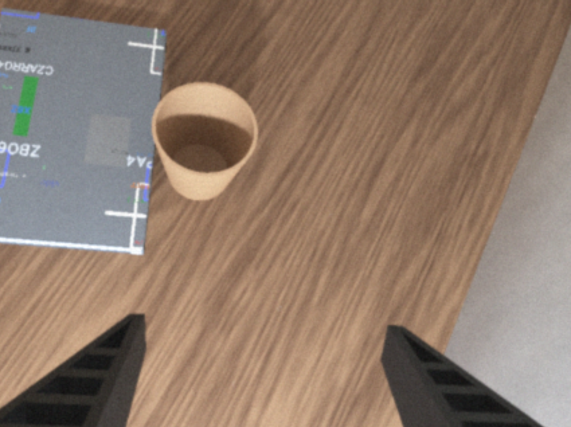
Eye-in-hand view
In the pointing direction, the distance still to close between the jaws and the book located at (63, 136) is 33cm.
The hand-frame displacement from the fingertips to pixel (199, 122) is 5cm left, 0cm up and 34cm forward.
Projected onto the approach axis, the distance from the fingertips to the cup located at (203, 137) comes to 35cm.
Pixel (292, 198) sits 35cm from the gripper's fingertips.
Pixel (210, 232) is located 32cm from the end effector's fingertips.
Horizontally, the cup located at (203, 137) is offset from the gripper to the left.
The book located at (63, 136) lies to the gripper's left.
